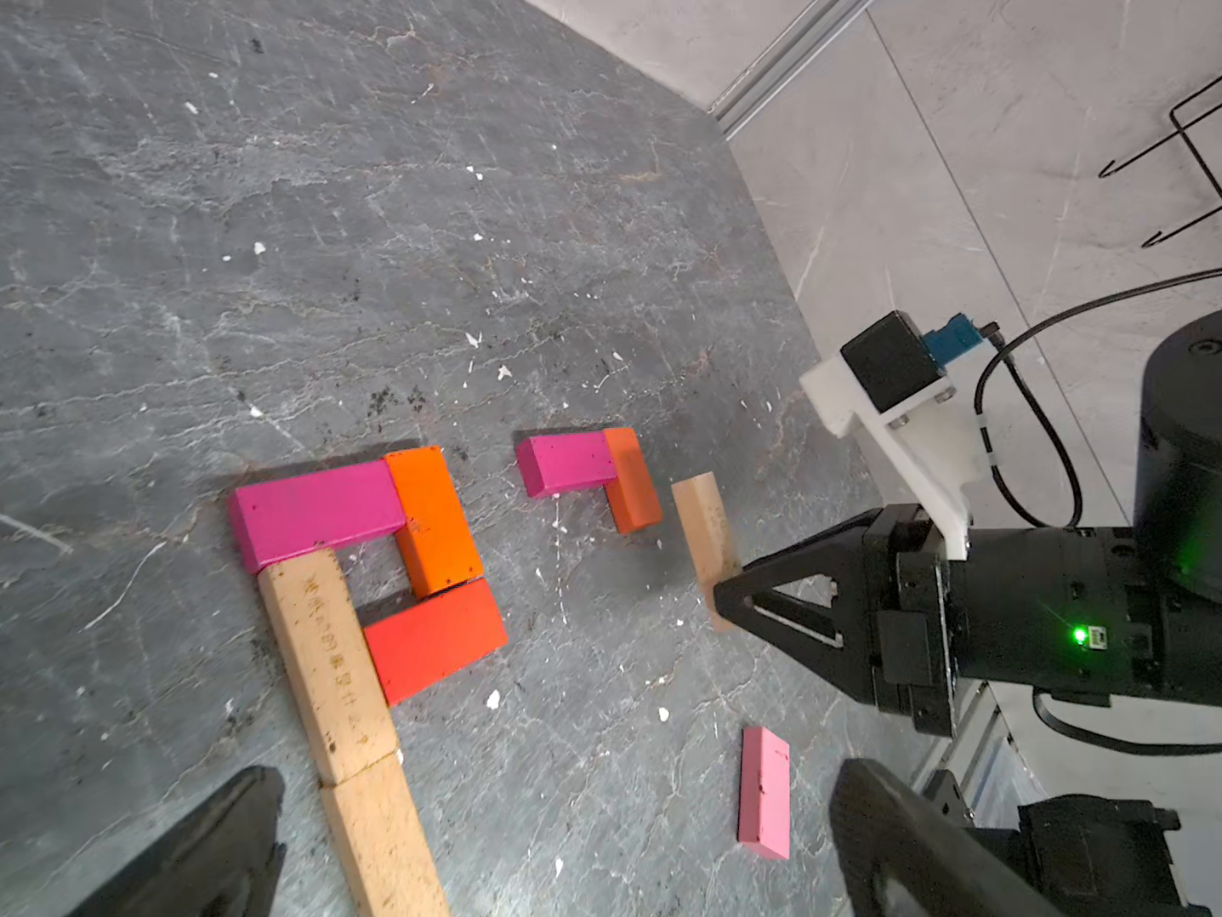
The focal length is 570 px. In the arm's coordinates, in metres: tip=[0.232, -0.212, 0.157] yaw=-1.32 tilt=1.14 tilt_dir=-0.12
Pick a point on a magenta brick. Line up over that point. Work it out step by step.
Magenta brick: pixel (315, 511)
Going straight down, the gripper lands at: (301, 828)
Gap right in the picture: about -0.022 m, after correcting for the viewing angle (in raw pixels, the point is right of the landing spot)
Gap up in the picture: about 0.096 m
Picture right, in the arm's axes = (cos(yaw), sin(yaw)) = (cos(-1.32), sin(-1.32)) = (0.248, -0.969)
Picture up, in the arm's axes = (-sin(yaw), cos(yaw)) = (0.969, 0.248)
Move = gap right * picture right + gap up * picture up = -0.022 * (0.248, -0.969) + 0.096 * (0.969, 0.248) = (0.088, 0.045) m
Target = tip + move = (0.232, -0.212) + (0.088, 0.045) = (0.320, -0.167) m
Distance to move = sqrt(0.088^2 + 0.045^2) = 0.099 m
Already lined up (within 0.02 m)? 0.099 >= 0.02, so no
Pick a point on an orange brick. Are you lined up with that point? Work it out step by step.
Orange brick: pixel (434, 539)
Going straight down, the gripper lands at: (301, 828)
Gap right in the picture: about 0.027 m
Gap up in the picture: about 0.100 m
Picture right, in the arm's axes = (cos(yaw), sin(yaw)) = (cos(-1.32), sin(-1.32)) = (0.248, -0.969)
Picture up, in the arm's axes = (-sin(yaw), cos(yaw)) = (0.969, 0.248)
Move = gap right * picture right + gap up * picture up = 0.027 * (0.248, -0.969) + 0.100 * (0.969, 0.248) = (0.104, -0.001) m
Target = tip + move = (0.232, -0.212) + (0.104, -0.001) = (0.336, -0.213) m
Distance to move = sqrt(0.104^2 + (-0.001)^2) = 0.104 m
Lined up (within 0.02 m)? 0.104 >= 0.02, so no
